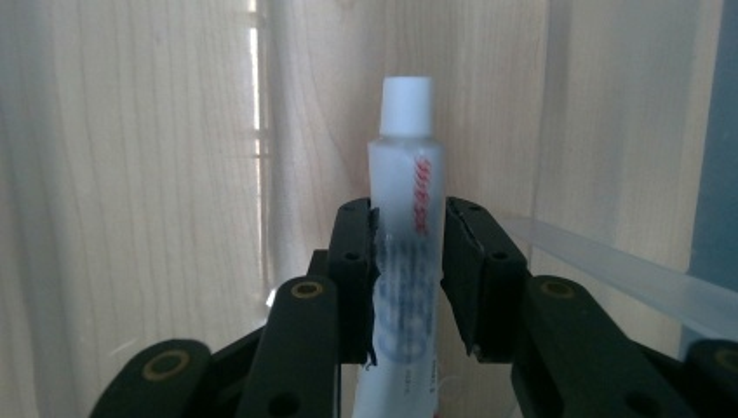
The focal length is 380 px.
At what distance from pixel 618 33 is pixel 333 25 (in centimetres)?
9.8

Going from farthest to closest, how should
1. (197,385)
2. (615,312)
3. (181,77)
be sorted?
(615,312) → (181,77) → (197,385)

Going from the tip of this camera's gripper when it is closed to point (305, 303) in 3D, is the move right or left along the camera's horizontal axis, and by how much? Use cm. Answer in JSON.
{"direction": "left", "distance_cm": 2.1}

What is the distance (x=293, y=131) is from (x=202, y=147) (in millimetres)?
30

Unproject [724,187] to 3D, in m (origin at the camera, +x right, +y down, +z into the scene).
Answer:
(0.135, -0.008, 0.142)

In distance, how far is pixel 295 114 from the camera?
0.125 metres

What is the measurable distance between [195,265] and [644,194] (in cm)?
16.5

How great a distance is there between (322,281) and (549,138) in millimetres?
101

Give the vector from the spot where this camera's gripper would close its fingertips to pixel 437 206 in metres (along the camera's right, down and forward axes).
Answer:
(0.007, -0.008, -0.021)

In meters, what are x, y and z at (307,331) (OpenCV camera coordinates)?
(-0.010, 0.020, 0.062)

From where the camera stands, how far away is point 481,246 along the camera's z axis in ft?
0.263

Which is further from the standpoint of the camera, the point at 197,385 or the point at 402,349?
the point at 402,349

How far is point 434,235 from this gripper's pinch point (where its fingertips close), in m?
0.021

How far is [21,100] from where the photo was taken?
118 millimetres

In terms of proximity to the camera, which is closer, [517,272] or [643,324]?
[517,272]

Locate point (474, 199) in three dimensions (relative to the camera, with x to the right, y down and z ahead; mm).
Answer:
(37, -4, 134)

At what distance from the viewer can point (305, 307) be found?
68 millimetres

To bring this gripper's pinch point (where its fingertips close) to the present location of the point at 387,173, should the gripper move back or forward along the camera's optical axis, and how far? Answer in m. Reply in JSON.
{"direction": "back", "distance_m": 0.024}

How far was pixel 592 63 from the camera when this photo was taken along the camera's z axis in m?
0.130

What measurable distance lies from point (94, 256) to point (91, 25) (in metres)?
0.074

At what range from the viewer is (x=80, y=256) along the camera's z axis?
127 mm

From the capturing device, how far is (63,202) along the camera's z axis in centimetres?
12.3

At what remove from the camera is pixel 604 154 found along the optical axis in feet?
0.446

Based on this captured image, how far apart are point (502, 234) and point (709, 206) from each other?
0.115 m

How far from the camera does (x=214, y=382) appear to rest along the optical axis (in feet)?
0.203

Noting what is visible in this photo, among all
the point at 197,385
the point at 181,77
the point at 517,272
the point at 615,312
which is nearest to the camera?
the point at 197,385

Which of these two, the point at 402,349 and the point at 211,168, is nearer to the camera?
the point at 402,349
